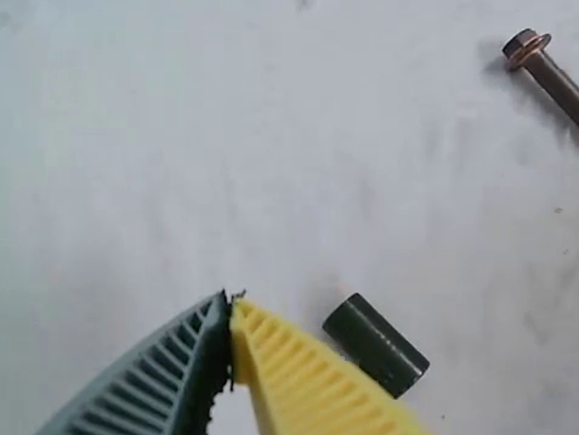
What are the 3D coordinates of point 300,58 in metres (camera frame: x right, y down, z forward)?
(0.005, -0.069, 0.238)

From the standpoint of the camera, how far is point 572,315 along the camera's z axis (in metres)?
0.20

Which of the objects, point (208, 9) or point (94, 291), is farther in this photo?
point (208, 9)

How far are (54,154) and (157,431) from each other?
0.543 ft

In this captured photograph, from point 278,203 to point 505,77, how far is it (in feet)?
0.36

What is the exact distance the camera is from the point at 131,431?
0.08m

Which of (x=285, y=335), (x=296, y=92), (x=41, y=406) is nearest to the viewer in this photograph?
(x=285, y=335)

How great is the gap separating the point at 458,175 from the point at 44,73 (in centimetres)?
18.0

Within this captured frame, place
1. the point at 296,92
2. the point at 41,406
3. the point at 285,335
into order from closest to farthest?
the point at 285,335
the point at 41,406
the point at 296,92

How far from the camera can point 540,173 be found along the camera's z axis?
219mm

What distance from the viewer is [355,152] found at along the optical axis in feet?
0.73

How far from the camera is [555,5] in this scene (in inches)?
9.81

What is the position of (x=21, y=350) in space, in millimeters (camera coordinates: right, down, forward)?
(-95, 47, 192)

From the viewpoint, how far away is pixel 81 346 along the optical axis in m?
0.19

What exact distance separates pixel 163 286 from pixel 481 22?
7.00 inches

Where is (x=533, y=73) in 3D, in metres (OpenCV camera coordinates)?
(0.099, -0.059, 0.229)

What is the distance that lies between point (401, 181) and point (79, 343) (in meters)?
0.13

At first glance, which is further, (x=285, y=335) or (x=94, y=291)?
(x=94, y=291)

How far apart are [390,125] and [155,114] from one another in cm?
9.7

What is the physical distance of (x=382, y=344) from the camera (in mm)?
180

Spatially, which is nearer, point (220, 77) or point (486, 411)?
point (486, 411)

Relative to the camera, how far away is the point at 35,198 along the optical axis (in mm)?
213

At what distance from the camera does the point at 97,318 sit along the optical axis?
0.644 feet
